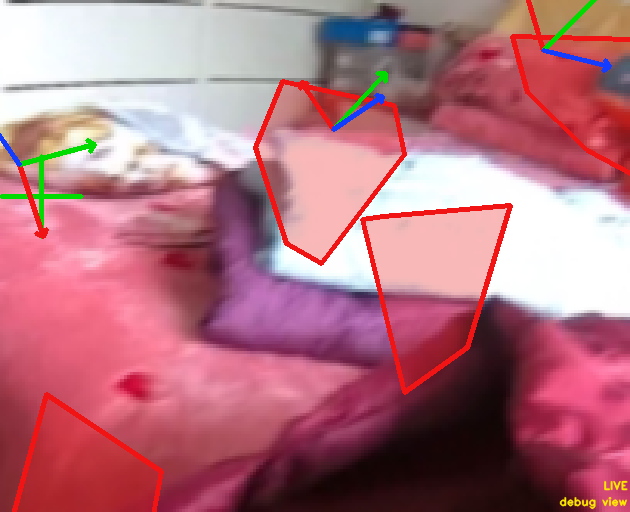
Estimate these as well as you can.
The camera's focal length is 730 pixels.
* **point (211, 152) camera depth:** 1069 mm
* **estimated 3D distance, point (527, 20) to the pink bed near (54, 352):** 2130 mm
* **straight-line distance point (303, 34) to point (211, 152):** 1854 mm
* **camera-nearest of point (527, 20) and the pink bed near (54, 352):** the pink bed near (54, 352)
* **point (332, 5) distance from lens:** 2816 mm
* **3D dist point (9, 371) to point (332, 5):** 2543 mm
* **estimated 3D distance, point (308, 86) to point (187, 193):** 1932 mm
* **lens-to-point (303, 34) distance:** 2773 mm
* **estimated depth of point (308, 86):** 2869 mm
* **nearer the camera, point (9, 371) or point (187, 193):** point (9, 371)
